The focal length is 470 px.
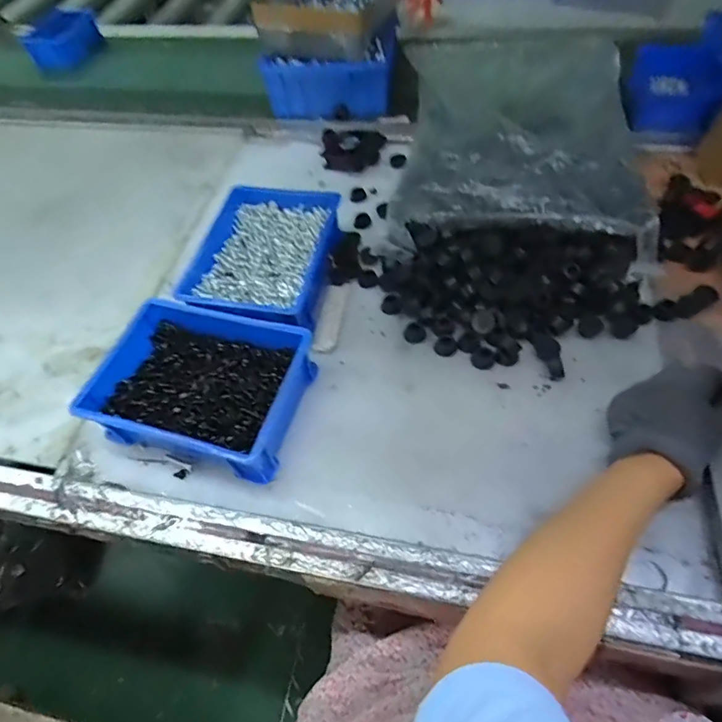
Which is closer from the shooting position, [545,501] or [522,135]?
[545,501]

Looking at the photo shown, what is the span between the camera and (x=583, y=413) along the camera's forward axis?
47.3 centimetres

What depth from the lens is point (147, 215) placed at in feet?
2.219

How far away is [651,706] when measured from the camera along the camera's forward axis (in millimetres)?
403

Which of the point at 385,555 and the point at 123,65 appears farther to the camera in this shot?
the point at 123,65

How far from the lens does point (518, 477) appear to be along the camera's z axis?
431 mm

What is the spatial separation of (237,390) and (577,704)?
419 millimetres

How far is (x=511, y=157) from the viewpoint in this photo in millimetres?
535

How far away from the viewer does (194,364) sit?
1.656ft

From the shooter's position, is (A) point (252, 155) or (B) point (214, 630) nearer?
(A) point (252, 155)

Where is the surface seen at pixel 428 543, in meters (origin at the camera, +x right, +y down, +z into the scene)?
(0.059, 0.158, 0.410)

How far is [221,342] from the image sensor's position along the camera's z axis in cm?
51.1

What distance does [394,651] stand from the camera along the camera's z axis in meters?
0.473

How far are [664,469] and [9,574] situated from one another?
4.258 ft

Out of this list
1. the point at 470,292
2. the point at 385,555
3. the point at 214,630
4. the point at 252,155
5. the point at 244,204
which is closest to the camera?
the point at 385,555

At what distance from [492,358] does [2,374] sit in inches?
21.90

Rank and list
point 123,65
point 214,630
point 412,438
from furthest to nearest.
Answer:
point 214,630 → point 123,65 → point 412,438

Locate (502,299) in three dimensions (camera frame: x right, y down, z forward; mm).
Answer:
(155, -67, 517)

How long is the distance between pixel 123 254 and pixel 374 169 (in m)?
0.366

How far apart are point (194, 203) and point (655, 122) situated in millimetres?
668

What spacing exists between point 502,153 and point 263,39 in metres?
0.409

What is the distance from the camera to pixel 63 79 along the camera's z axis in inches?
36.19

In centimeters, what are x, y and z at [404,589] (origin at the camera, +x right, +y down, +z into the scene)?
(3.6, 18.8, 39.1)
